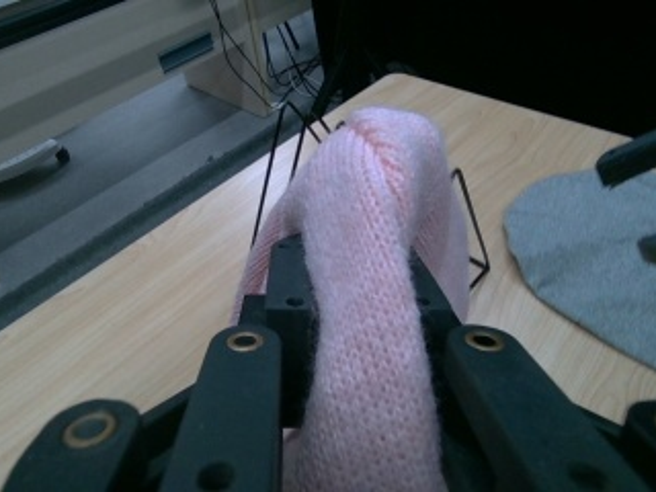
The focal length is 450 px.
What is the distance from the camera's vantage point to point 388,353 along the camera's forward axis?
0.252ft

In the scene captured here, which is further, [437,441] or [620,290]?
[620,290]

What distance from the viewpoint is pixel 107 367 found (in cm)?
40.0

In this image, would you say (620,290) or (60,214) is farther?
(60,214)

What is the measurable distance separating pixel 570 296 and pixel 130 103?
2.072 metres

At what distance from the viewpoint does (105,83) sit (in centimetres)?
129.1

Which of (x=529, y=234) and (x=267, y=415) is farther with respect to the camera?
(x=529, y=234)

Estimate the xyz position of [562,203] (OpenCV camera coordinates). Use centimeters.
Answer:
(25.0, -4.5, 49.5)

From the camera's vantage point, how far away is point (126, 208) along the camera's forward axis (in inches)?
58.47

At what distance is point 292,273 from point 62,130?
1444 mm

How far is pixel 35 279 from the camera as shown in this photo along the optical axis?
1287mm

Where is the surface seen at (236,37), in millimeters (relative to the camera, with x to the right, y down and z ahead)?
(-330, -748, 1574)

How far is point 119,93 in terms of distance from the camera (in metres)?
1.338

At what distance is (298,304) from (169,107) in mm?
2091

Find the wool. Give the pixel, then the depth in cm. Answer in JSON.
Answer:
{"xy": [376, 277], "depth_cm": 8.3}

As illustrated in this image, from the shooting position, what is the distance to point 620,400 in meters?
0.353

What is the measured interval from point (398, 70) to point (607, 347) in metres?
1.552

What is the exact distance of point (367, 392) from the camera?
0.245ft
